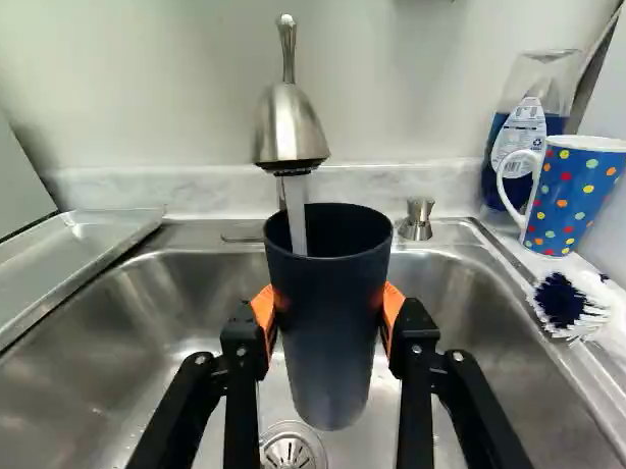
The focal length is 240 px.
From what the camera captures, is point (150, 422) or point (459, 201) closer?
point (150, 422)

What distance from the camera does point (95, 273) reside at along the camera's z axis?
339 millimetres

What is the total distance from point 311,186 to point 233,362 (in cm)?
37.0

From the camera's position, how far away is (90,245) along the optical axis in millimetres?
436

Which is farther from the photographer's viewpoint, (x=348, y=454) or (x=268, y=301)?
(x=348, y=454)

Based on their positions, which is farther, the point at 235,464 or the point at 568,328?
the point at 568,328

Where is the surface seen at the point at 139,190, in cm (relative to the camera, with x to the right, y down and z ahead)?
(-33.8, -8.6, 49.7)

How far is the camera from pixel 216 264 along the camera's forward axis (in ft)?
1.318

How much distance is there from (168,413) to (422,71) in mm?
481

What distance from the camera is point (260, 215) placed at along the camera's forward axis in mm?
487

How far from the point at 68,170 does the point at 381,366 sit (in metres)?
0.714

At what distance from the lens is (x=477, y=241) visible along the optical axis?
1.171ft

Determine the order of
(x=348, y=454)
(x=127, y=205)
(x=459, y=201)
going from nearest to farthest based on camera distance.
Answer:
(x=348, y=454) → (x=459, y=201) → (x=127, y=205)

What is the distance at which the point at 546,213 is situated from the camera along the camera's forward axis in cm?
29.1

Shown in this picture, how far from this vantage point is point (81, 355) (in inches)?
12.79

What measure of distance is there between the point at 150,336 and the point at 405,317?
448 millimetres

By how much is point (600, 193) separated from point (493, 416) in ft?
1.071

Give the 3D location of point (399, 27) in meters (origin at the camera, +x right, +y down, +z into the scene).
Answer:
(0.124, -0.298, 0.352)

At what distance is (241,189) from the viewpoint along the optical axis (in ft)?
1.555

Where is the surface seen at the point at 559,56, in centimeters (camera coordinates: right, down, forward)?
(31.9, -23.1, 29.5)

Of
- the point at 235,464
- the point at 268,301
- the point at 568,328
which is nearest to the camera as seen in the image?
the point at 235,464

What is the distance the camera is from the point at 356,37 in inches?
14.35

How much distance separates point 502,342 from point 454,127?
0.337 meters
